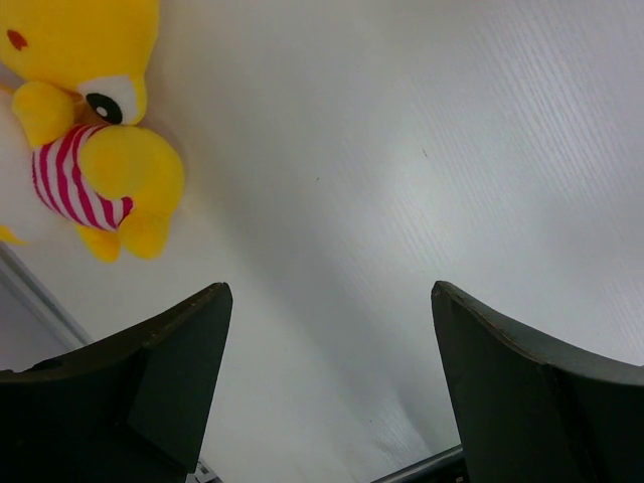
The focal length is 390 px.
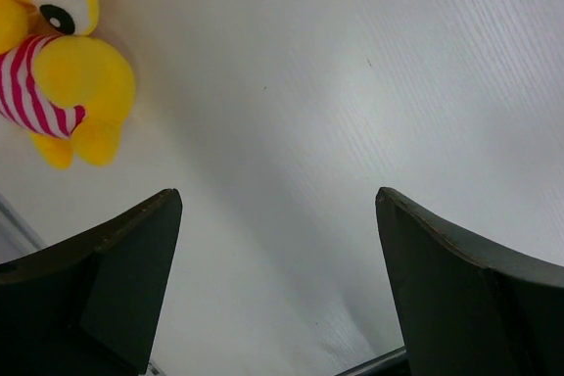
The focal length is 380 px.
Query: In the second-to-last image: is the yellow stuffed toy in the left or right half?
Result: left
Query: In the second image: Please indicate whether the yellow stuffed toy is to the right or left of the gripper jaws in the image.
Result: left
